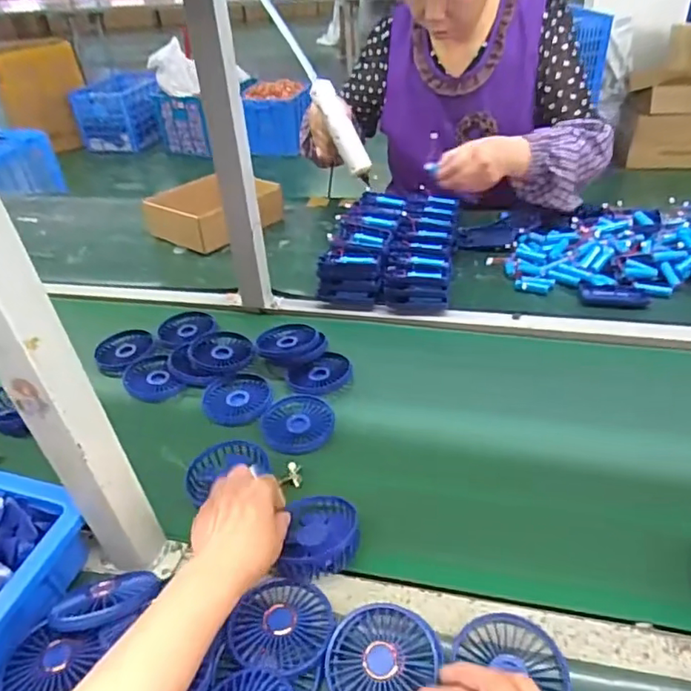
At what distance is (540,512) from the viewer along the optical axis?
0.735 metres

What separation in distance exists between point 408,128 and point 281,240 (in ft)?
1.037

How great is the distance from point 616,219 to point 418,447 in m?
0.500

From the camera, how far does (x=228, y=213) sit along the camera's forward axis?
0.763m

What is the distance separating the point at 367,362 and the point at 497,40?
594 millimetres

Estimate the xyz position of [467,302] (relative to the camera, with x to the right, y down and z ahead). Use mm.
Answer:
(181, -63, 831)

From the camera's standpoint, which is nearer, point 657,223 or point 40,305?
point 40,305

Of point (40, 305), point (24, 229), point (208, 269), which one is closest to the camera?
point (40, 305)

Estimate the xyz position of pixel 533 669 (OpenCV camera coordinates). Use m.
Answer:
(0.147, 0.254, 0.439)

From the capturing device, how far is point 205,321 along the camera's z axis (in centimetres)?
84.3

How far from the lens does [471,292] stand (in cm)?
84.9

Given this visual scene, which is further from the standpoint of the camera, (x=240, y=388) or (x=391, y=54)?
(x=391, y=54)

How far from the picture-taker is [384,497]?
2.453ft

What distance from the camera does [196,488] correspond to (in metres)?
0.584

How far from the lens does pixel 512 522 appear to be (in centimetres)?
73.4

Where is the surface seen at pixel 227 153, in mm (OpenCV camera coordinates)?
(-149, -243, 711)

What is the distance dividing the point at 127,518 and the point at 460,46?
2.919ft

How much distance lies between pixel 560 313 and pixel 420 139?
45.0cm

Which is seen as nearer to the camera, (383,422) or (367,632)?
(367,632)

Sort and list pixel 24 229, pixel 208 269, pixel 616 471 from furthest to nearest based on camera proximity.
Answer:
pixel 24 229 → pixel 208 269 → pixel 616 471

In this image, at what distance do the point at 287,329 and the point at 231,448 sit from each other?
0.704 feet

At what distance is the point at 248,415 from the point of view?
672 mm

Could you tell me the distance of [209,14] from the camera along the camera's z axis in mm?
618
